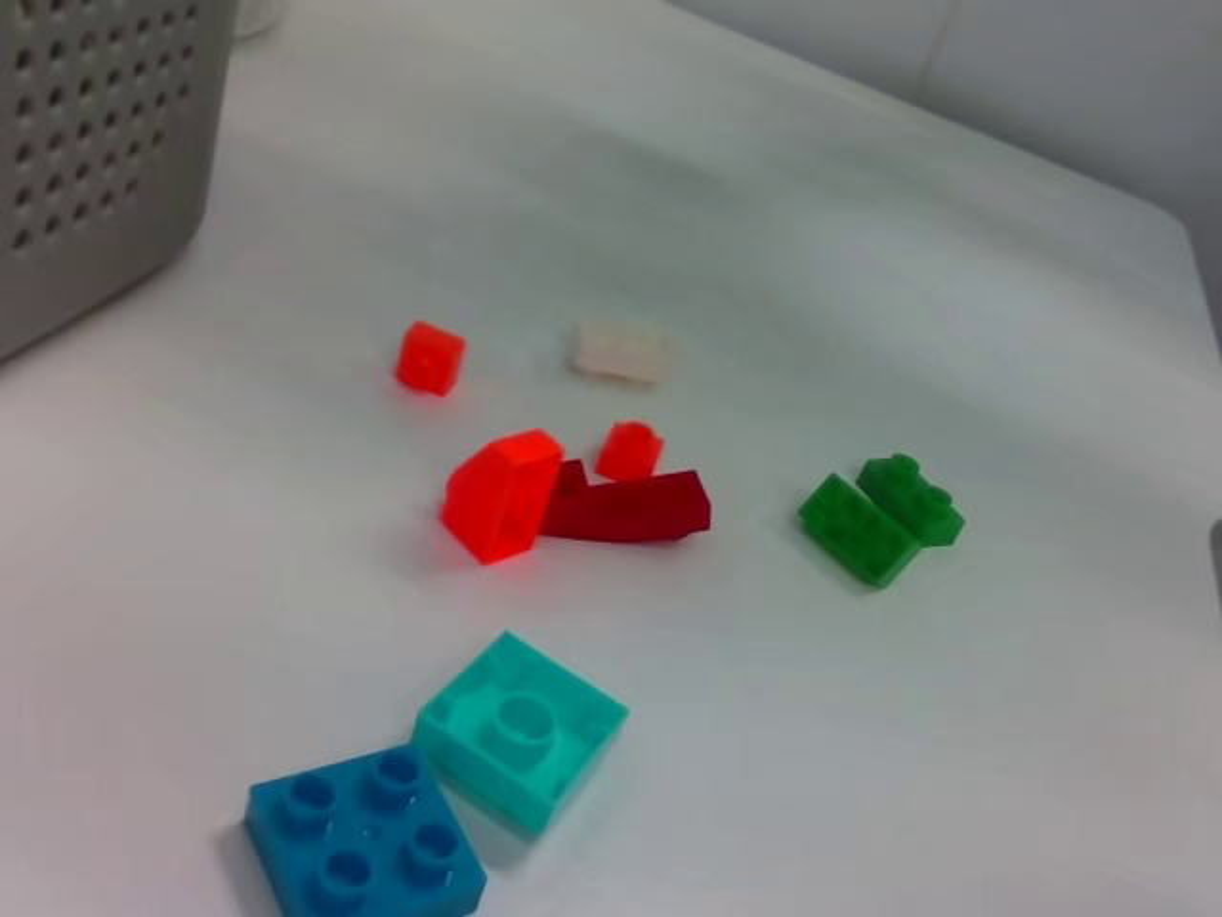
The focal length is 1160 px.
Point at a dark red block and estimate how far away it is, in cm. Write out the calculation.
Pixel: (663, 507)
Edges: (550, 506), (709, 506)
Apparent size = 709 − 550 = 159 px
Real size ≈ 4.3 cm
Distance from the camera = focal length × real size / apparent size = 1160 × 4.3 / 159 = 31.4 cm
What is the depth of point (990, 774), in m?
0.277
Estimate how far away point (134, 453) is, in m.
0.275
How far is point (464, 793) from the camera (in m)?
0.223
